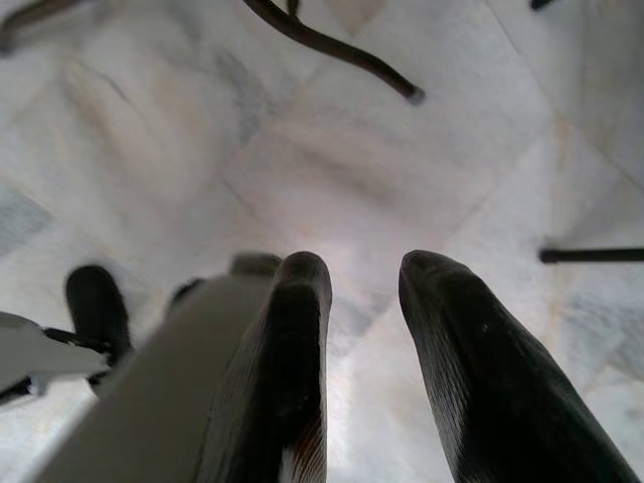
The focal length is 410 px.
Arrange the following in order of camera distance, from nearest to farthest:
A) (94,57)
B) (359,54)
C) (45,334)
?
(45,334) → (359,54) → (94,57)

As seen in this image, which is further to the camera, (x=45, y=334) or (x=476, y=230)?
(x=476, y=230)

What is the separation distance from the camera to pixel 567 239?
2.181 ft

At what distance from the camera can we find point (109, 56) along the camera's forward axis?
0.615 metres

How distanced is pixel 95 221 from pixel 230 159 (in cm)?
22.4

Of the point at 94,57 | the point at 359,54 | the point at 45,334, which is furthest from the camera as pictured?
the point at 94,57

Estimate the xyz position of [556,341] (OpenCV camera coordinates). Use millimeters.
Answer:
(380, 169, 657)

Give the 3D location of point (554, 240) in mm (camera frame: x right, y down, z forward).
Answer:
(380, 5, 662)

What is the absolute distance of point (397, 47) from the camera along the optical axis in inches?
25.61

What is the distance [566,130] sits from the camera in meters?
0.676

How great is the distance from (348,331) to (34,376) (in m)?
0.401

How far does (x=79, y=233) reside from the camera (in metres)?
0.602

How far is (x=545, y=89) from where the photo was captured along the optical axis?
0.676 metres

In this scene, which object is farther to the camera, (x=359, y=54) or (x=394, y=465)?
(x=394, y=465)

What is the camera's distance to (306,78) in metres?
0.636

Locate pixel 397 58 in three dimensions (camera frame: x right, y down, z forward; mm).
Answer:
(119, -289, 650)

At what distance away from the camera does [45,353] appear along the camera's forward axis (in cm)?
42.7

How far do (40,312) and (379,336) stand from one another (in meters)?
0.511

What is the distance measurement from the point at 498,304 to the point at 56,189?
0.688m

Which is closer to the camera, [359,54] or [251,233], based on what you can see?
[359,54]

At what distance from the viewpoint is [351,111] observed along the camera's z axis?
25.24 inches

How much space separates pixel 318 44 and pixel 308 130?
0.144m

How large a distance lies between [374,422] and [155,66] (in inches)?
25.50
